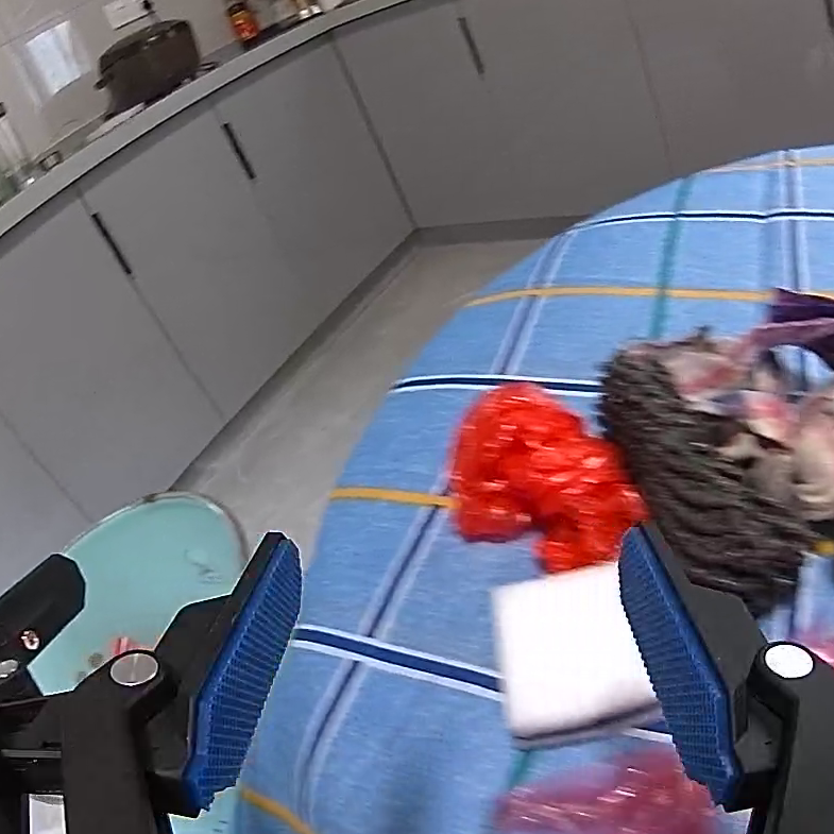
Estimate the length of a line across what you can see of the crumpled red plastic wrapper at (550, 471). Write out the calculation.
True size ~ 6.0 cm
Endpoints: (501, 542), (585, 422)
Size in pixels = sqrt((585 - 501)**2 + (542 - 422)**2) = 146 px
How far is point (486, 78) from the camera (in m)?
1.490
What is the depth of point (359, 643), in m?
0.244
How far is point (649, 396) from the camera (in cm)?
24.5
